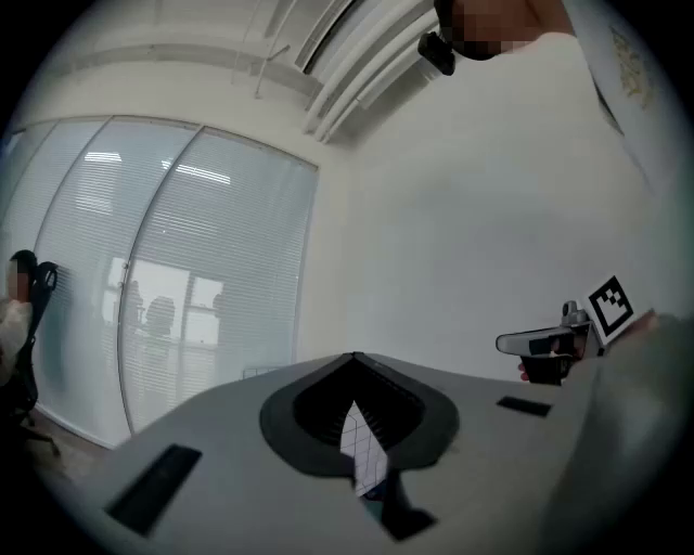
range delta the spot at (265, 194) minus the spot at (496, 255) ... 0.56 meters.
sensor-to-spot at (420, 291) distance ... 0.66 meters.
the spot at (397, 286) camera depth ... 0.77 meters.
range to the spot at (303, 146) ... 1.21 meters.
range to the spot at (233, 278) ... 0.83 meters.
depth of the spot at (436, 210) ... 0.65 meters.
measured distance the spot at (265, 194) to the spot at (496, 255) ... 1.30 meters.
